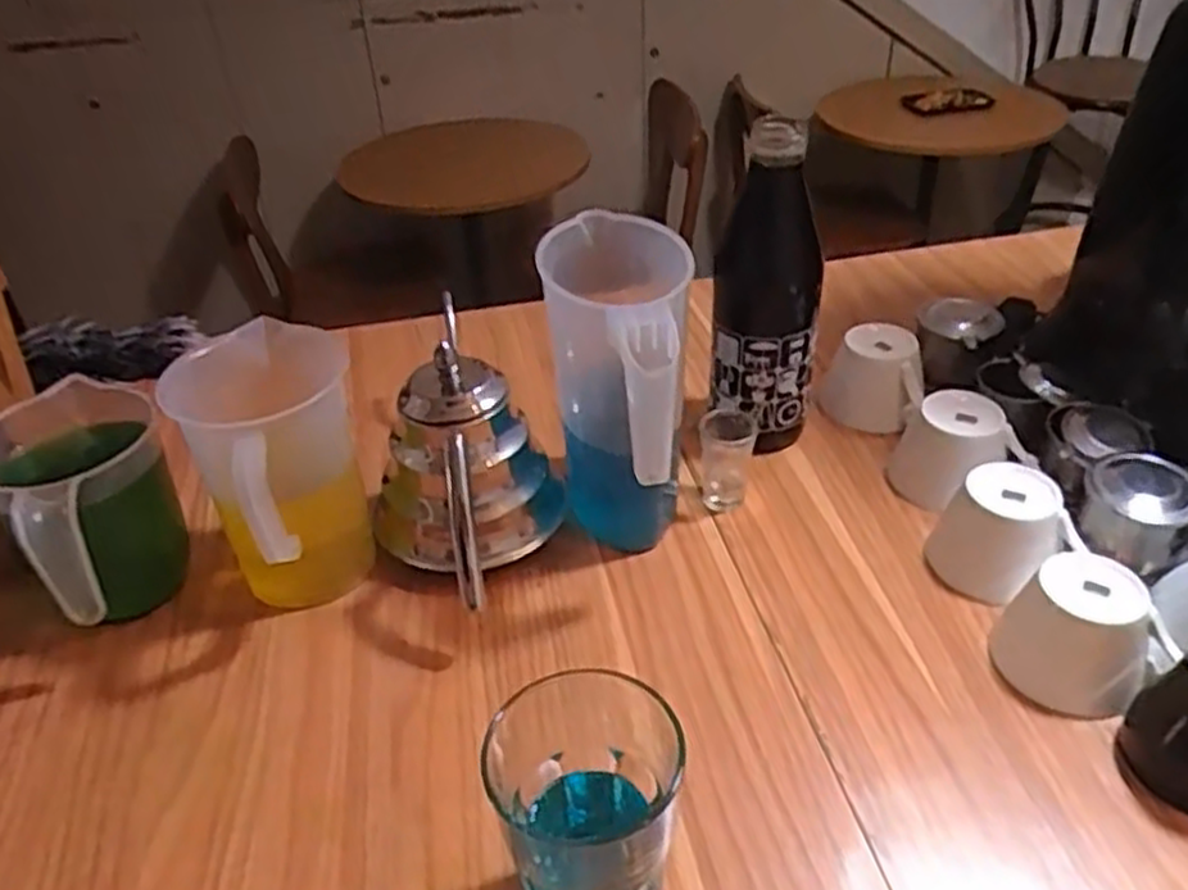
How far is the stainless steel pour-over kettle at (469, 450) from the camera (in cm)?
65.3
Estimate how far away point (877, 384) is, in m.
0.77
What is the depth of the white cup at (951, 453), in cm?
71.2
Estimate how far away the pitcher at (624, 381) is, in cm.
64.9
